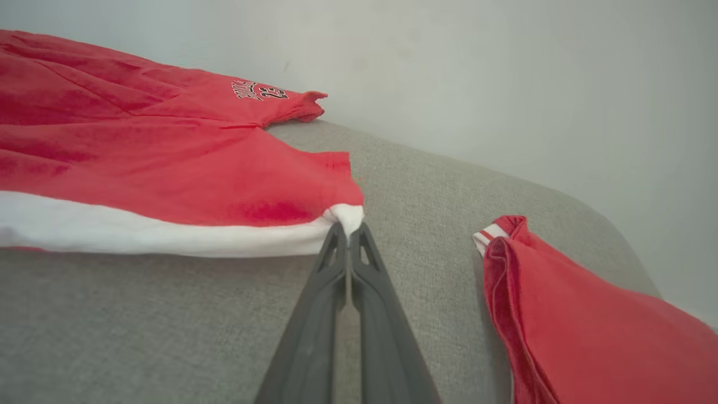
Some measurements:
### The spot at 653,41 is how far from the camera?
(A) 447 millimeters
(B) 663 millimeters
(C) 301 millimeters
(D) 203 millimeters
C

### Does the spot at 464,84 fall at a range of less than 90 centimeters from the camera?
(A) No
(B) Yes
B

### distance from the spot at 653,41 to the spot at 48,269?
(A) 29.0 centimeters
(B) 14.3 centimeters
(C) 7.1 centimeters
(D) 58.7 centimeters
D

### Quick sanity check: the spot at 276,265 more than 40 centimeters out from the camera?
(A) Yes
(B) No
B

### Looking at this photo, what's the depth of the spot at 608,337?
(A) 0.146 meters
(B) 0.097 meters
A

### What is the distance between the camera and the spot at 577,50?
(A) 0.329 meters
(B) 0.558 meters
A

